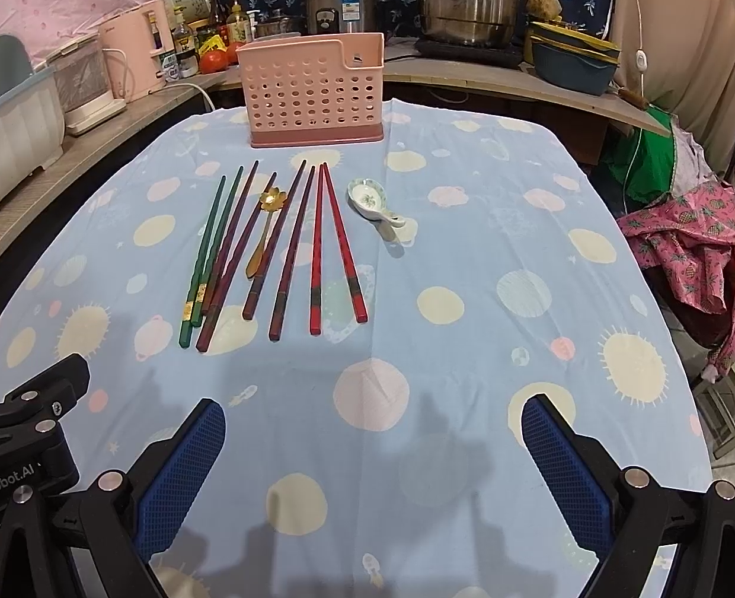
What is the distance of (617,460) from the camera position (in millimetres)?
173

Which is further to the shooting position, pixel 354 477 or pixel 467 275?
pixel 467 275

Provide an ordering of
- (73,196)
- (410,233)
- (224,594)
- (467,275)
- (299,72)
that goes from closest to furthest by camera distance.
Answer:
1. (224,594)
2. (467,275)
3. (410,233)
4. (299,72)
5. (73,196)

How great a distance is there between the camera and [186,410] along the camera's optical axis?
21.0cm

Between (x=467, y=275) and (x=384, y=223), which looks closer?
(x=467, y=275)

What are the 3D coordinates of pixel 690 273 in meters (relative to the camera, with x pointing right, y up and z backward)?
(0.771, 0.062, -0.621)

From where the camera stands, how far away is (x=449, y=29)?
0.741 meters

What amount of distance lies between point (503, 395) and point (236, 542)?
0.592ft

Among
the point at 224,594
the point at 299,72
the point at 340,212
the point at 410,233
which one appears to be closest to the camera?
the point at 224,594

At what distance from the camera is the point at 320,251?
305 mm

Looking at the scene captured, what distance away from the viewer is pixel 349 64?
0.435 meters

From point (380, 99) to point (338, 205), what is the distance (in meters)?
0.190

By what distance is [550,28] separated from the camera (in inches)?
23.58

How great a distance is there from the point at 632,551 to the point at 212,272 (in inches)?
12.40

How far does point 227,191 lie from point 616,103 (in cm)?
88.6

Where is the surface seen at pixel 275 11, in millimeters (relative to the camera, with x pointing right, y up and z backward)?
(-333, 1017, -977)

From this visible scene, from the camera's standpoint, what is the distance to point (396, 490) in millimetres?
178

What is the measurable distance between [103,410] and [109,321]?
0.089 meters

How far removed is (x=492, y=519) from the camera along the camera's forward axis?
163 mm

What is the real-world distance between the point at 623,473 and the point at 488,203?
0.332 m

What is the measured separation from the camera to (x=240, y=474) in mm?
184

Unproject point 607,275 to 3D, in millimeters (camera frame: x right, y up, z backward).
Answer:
(219, 21, -283)

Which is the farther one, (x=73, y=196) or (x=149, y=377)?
(x=73, y=196)
